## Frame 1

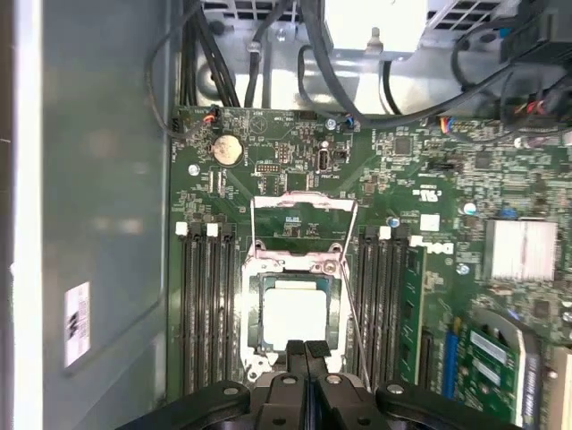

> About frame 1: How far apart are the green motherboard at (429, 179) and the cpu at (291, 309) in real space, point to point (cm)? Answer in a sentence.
The distance from the green motherboard at (429, 179) to the cpu at (291, 309) is 13.6 cm.
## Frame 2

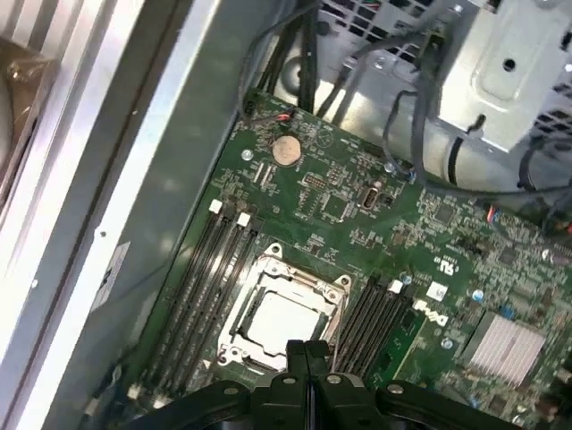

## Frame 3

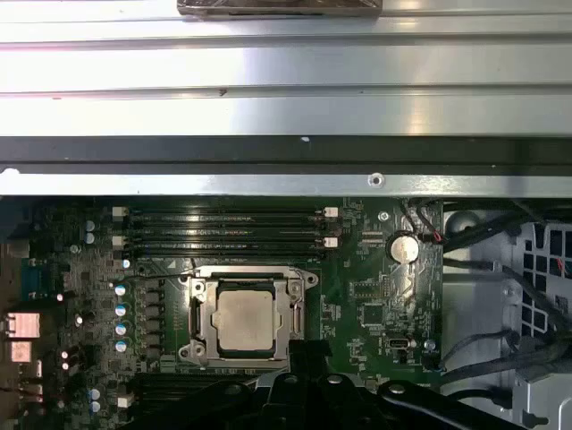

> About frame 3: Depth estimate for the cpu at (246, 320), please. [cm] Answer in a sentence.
The camera is separated from the cpu at (246, 320) by 25.6 cm.
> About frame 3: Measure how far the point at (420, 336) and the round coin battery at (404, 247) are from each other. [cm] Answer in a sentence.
The point at (420, 336) and the round coin battery at (404, 247) are 6.8 cm apart.
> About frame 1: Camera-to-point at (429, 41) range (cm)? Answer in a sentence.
Measured from the camera, the point at (429, 41) is 26.2 cm away.
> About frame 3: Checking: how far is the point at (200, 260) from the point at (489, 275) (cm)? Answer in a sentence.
As the crow flies, the point at (200, 260) to the point at (489, 275) is 22.3 cm.
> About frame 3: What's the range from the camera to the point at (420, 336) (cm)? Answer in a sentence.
Relative to the camera, the point at (420, 336) sits at a depth of 26.2 cm.
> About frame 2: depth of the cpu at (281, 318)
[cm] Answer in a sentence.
Looking through the camera, the cpu at (281, 318) is about 25.8 cm away.
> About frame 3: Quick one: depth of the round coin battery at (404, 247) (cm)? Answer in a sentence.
The round coin battery at (404, 247) sits 25.8 cm from the camera.
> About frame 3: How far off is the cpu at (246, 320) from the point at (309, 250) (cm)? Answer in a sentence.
The straight-line distance between the point at (309, 250) and the cpu at (246, 320) is 6.8 cm.
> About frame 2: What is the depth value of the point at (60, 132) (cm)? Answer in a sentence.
The camera sees the point at (60, 132) at a depth of 27.4 cm.
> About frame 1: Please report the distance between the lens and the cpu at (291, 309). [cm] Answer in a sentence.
The camera sees the cpu at (291, 309) at a depth of 24.9 cm.
